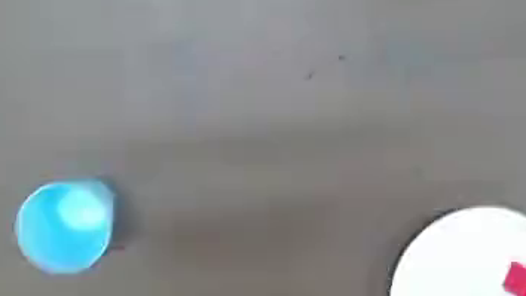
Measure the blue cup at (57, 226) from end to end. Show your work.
True size ≈ 8.0 cm
Edges: (15, 226), (112, 226)
Size in the image = 112 − 15 = 97 px
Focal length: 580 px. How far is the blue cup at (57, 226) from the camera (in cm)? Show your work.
Distance from the camera = focal length × true size ÷ size in the image = 580 × 8.0 ÷ 97 = 47.8 cm
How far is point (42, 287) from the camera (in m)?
0.565
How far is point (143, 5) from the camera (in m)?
0.520
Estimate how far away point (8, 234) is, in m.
0.552
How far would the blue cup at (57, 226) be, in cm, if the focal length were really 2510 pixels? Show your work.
Distance from the camera = focal length × true size ÷ size in the image = 2510 × 8.0 ÷ 97 = 207.0 cm
